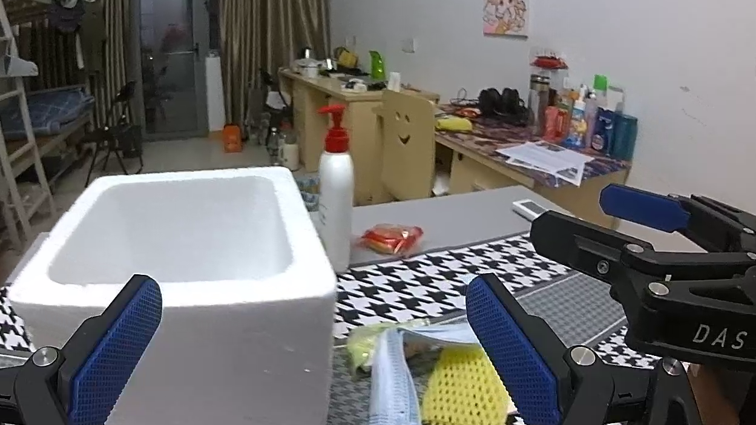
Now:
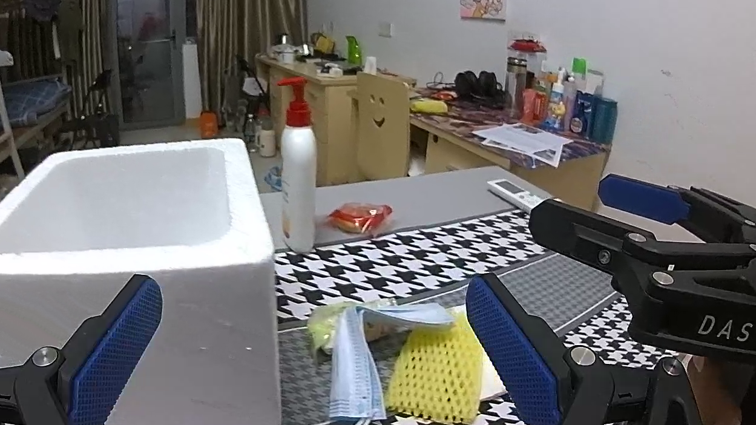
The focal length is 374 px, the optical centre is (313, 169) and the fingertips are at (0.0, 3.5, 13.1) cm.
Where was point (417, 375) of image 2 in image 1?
[450, 391]
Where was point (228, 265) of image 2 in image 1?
[297, 298]
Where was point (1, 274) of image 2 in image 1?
[68, 306]
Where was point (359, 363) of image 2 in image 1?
[398, 381]
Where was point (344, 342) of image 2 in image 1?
[383, 362]
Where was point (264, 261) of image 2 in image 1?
[329, 294]
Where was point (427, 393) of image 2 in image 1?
[458, 408]
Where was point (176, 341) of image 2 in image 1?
[239, 365]
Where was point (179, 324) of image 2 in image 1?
[244, 349]
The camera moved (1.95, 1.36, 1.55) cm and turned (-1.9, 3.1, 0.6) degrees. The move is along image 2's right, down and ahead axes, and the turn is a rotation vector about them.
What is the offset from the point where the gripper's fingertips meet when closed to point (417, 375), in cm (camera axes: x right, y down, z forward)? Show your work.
Same point in image 1: (450, 391)
Lens distortion: too large to triangulate
Estimated depth ≈ 24.5 cm
Right of the camera ≈ 7.9 cm
Down from the camera ≈ 15.7 cm
From the fingertips = (right, down, depth) - fingertips = (7.9, 15.7, 24.5) - (0.0, 3.5, 13.1) = (7.9, 12.2, 11.4) cm
Between the fingers? no
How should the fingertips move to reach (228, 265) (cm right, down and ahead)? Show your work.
Same point in image 1: (297, 298)
Lens distortion: small
Without the rotation = (297, 298) rotated by (1.9, -3.1, -0.6) degrees = (278, 285)
Shift in x = 278 - 228 = 50 px
Pixels from centre = 278 - 313 = -35 px
Depth = (focal length * move right - pixels from centre * move ahead) / shift = (374 * 1.95 - (-35) * 1.55) / 50 = (729.3 - (-54.25)) / 50 = 783.55 / 50 = 15.7 cm
Right of the camera ≈ -3.7 cm
Down from the camera ≈ 4.2 cm
From the fingertips = (right, down, depth) - fingertips = (-3.7, 4.2, 15.7) - (0.0, 3.5, 13.1) = (-3.7, 0.7, 2.6) cm
Between the fingers? no
